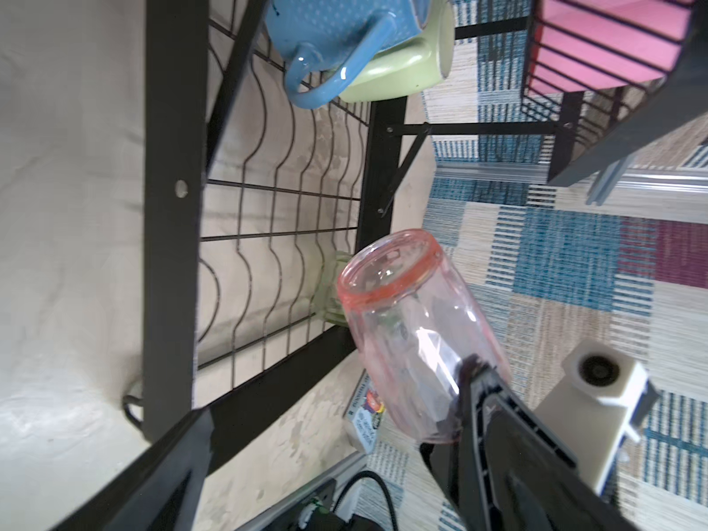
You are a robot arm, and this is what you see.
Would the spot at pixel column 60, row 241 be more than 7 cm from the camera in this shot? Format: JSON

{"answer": true}

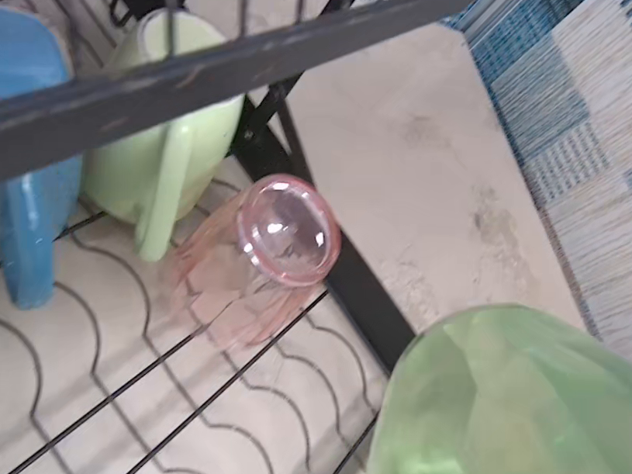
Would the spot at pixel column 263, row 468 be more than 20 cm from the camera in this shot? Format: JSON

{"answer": true}

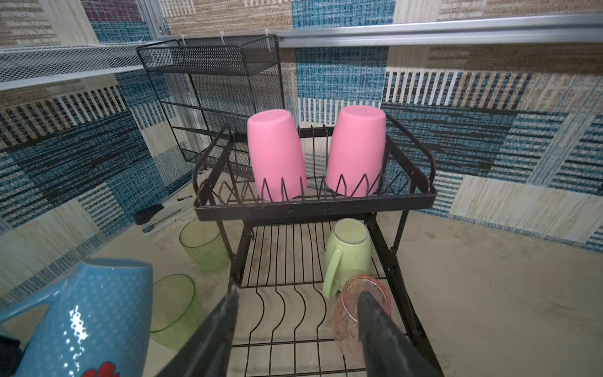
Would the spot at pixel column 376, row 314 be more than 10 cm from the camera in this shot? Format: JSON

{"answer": false}

